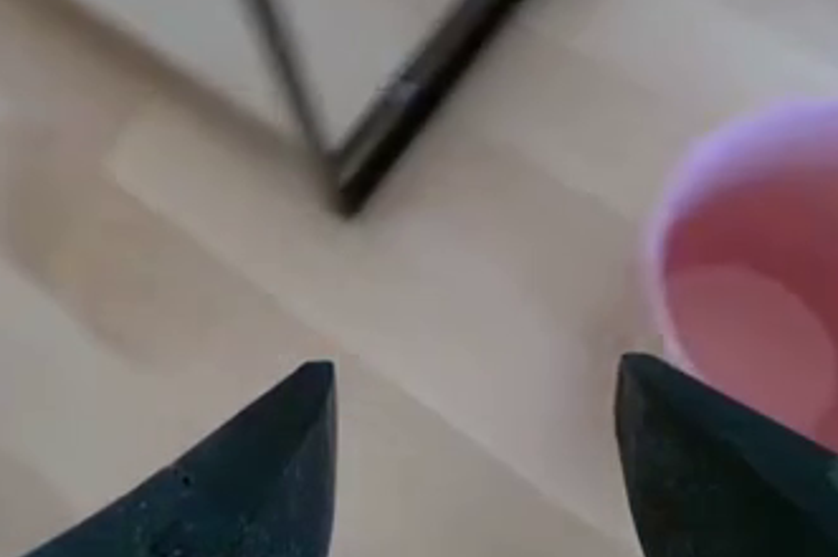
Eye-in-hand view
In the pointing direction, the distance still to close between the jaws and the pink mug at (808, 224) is 12.6 cm.
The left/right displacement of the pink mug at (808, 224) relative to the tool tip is 10.3 cm right.
